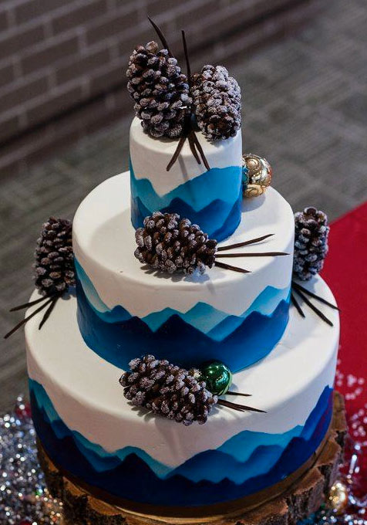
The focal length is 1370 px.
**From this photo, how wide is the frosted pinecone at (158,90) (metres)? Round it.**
Best guess: 0.05 metres.

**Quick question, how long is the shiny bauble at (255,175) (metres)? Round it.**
Probably 0.04 metres.

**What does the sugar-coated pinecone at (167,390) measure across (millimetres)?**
I'd estimate 47 millimetres.

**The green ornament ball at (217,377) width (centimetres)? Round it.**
It's about 3 centimetres across.

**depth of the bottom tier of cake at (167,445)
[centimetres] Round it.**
Looks like 130 centimetres.

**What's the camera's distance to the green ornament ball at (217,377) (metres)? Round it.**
Looks like 1.28 metres.

